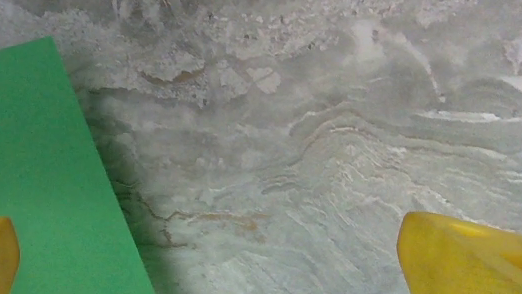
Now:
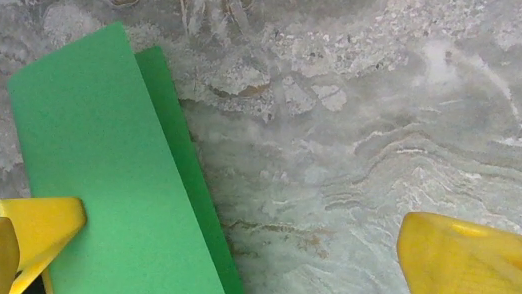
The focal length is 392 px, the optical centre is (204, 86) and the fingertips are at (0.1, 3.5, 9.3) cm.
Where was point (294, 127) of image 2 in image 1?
[229, 112]
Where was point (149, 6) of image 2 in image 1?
out of view
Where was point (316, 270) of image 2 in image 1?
[254, 256]
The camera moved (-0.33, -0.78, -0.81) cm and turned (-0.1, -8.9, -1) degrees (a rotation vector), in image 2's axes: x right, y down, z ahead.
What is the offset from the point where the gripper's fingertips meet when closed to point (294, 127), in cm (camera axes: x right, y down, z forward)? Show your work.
In image 1: (229, 112)
Lens distortion: small
Corrected for the turn = (229, 112) rotated by (0.1, 8.9, 1) degrees = (291, 113)
Shift in y = 113 - 127 = -14 px
Pixels from centre = 113 - 86 = 27 px
Depth = (focal length × move down - pixels from centre × move ahead) / shift = (392 × (-0.78) - 27 × (-0.81)) / (-14) = (-305.76 - (-21.87)) / (-14) = -283.89 / (-14) = 20.3 cm
Right of the camera = (x - centre x) × depth / focal length = (294 - 204) × 20.3 / 392 = 4.7 cm
Down from the camera = (y - centre y) × depth / focal length = (127 - 86) × 20.3 / 392 = 2.1 cm
From the fingertips = (right, down, depth) - fingertips = (4.7, 2.1, 20.3) - (0.1, 3.5, 9.3) = (4.6, -1.4, 11.0) cm
Would closing now pinch that exact spot? no
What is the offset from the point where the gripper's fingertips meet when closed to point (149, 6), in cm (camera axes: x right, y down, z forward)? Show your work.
In image 1: out of view, so can't triangulate
Depth by eye ≈ 25.8 cm
Right of the camera = (x - centre x) × depth / focal length = (149 - 204) × 25.8 / 392 = -3.6 cm
Down from the camera = (y - centre y) × depth / focal length = (6 - 86) × 25.8 / 392 = -5.3 cm
From the fingertips = (right, down, depth) - fingertips = (-3.6, -5.3, 25.8) - (0.1, 3.5, 9.3) = (-3.7, -8.8, 16.5) cm
Would closing now pinch that exact spot? no
